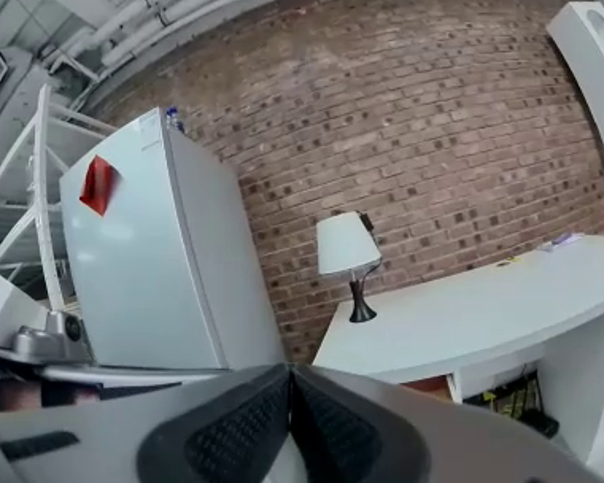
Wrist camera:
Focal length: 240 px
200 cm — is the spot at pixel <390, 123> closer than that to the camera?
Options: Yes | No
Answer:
Yes
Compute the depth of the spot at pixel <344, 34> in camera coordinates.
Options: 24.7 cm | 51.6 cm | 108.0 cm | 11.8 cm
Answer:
108.0 cm
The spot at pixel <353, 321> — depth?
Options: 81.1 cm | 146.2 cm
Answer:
81.1 cm
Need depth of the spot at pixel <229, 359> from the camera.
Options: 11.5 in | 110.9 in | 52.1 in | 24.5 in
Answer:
24.5 in
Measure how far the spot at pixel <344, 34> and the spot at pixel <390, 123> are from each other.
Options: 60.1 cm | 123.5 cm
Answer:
60.1 cm
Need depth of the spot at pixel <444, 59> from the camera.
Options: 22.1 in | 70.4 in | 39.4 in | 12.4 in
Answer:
39.4 in
